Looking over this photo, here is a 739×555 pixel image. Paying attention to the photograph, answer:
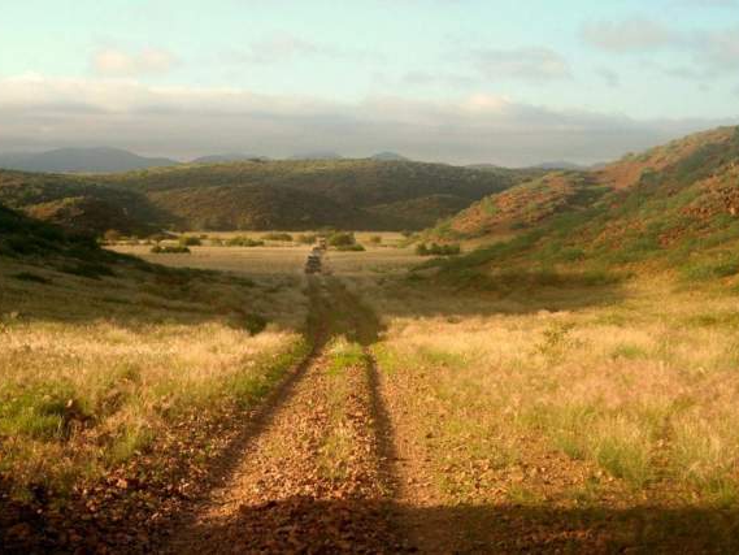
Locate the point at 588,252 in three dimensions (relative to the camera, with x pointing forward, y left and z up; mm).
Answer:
(40249, -13181, 1479)

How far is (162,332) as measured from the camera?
65.5 ft

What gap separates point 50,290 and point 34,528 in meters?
23.2

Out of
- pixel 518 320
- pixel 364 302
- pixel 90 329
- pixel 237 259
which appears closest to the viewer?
pixel 90 329

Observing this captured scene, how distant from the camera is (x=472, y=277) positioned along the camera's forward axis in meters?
44.1

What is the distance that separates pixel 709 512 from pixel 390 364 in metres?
10.6

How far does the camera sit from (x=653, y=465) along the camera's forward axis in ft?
25.4

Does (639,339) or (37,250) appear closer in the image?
(639,339)

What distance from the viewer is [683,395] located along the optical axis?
1000 centimetres

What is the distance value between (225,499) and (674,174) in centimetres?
5161

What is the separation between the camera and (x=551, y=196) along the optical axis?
7927cm

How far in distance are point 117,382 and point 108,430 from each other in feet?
7.85

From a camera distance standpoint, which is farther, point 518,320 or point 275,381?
point 518,320

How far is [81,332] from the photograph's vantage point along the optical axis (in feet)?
58.9

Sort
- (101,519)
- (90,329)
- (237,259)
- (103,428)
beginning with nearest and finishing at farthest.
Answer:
(101,519) < (103,428) < (90,329) < (237,259)

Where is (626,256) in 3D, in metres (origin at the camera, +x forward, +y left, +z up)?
(36.39, -13.95, 1.12)

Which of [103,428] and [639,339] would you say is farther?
[639,339]

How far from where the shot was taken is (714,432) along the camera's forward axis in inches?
318

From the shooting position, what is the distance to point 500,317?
2669cm

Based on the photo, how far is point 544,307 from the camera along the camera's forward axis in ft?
101

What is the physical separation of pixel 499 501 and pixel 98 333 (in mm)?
14090

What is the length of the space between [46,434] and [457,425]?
18.4 ft

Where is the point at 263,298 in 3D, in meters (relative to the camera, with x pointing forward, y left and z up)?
(35.42, 5.69, -1.11)
